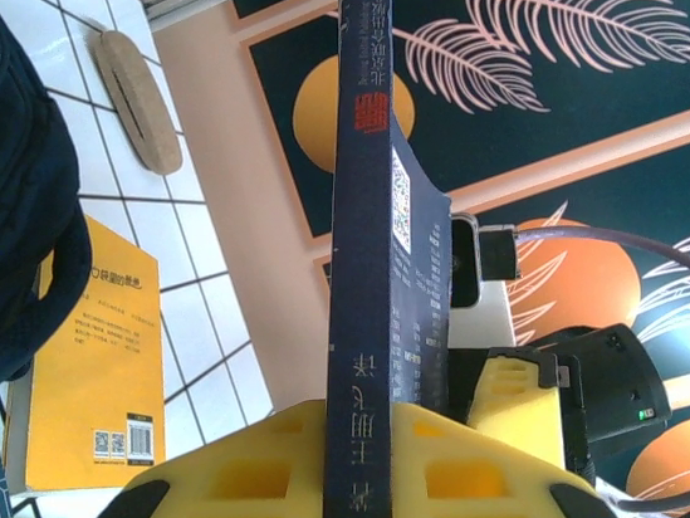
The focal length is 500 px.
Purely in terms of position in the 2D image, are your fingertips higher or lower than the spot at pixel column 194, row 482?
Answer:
The fingertips are higher in the 2D image.
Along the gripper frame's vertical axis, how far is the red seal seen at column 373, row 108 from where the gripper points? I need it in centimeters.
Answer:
Move 5.6 cm up.
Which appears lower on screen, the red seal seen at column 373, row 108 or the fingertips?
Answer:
The fingertips are lower in the picture.
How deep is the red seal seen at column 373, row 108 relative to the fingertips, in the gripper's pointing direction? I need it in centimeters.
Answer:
Still 1.6 cm.
